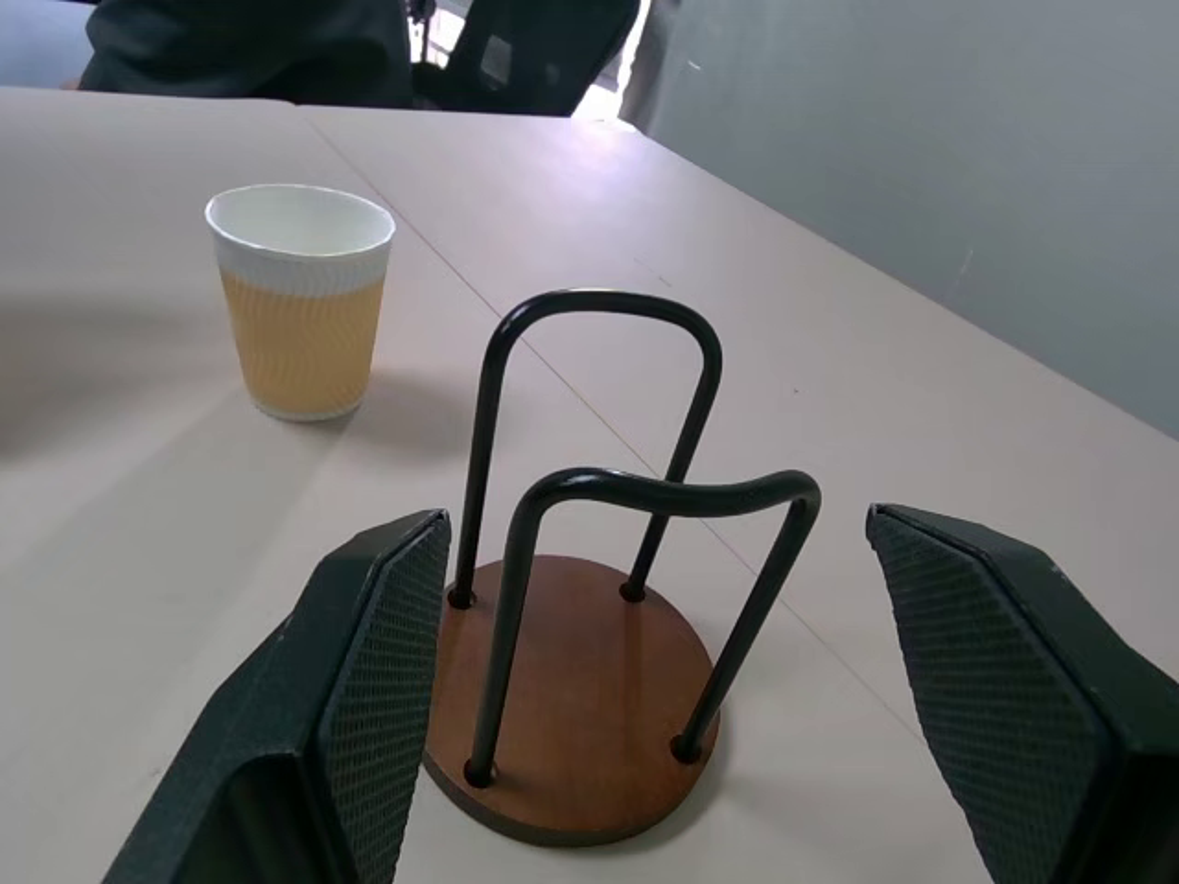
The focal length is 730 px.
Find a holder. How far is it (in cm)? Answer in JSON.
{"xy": [579, 628], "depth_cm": 25.4}
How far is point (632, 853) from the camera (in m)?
0.204
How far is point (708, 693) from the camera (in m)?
0.208
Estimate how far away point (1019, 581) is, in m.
0.075
